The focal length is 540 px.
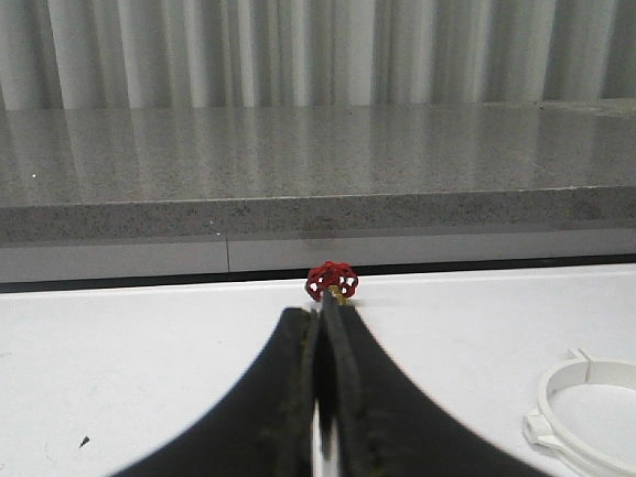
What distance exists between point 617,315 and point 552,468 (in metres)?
0.223

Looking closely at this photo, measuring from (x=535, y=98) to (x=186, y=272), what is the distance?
32.58 inches

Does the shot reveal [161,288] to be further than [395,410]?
Yes

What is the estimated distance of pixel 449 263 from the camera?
61.5 cm

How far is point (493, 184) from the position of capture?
0.582 m

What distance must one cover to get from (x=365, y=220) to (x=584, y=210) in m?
0.235

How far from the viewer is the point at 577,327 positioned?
496mm

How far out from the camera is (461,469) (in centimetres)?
6.4

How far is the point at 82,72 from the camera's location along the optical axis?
977 mm

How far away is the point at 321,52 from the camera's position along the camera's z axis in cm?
102.6

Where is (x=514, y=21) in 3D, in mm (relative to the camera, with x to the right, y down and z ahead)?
(382, -423, 1047)

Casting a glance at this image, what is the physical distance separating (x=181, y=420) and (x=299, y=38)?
2.558 feet

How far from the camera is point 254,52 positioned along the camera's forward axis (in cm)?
99.3

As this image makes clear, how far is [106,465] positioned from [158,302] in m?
0.214

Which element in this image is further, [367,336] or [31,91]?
[31,91]

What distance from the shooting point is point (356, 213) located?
1.860ft

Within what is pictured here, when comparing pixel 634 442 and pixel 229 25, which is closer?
pixel 634 442

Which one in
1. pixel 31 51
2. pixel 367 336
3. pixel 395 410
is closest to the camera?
pixel 395 410

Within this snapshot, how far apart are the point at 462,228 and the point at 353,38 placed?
57.2 cm

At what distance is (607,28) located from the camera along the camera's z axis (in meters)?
1.038

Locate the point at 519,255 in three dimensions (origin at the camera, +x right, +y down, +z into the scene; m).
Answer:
(0.229, 0.018, 0.616)

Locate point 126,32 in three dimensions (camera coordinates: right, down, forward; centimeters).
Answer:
(-33.7, -36.3, 94.4)

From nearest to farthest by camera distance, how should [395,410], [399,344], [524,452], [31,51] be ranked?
[395,410] → [524,452] → [399,344] → [31,51]
